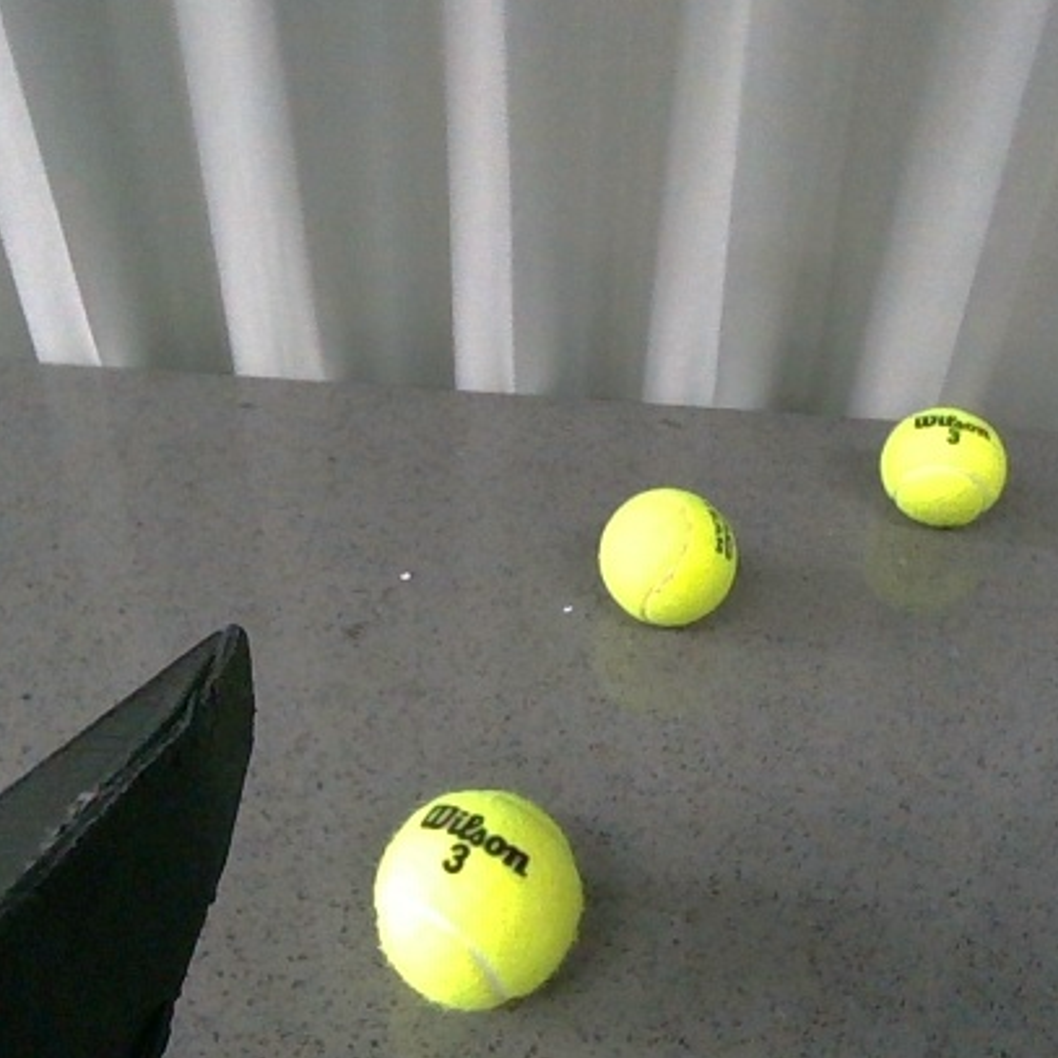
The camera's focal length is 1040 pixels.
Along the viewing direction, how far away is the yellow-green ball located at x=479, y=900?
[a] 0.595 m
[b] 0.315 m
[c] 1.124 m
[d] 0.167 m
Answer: b
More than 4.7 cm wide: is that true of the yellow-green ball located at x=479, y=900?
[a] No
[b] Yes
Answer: b
